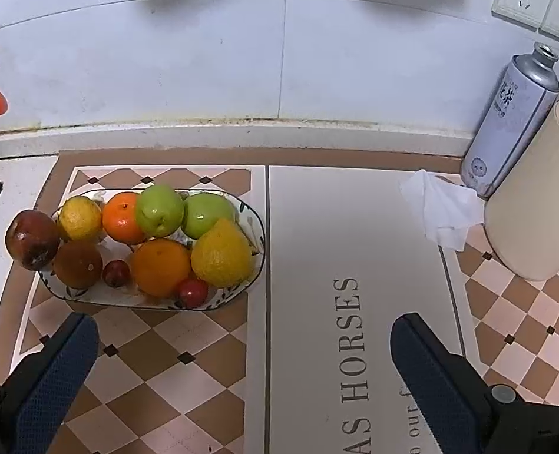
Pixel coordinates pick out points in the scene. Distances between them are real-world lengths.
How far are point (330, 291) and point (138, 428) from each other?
25.1 cm
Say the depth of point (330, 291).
40.1 cm
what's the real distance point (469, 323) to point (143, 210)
38.9 cm
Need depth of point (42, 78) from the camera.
39.2 cm
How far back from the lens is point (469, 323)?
38.4 cm
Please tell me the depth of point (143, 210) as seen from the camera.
34.6 cm
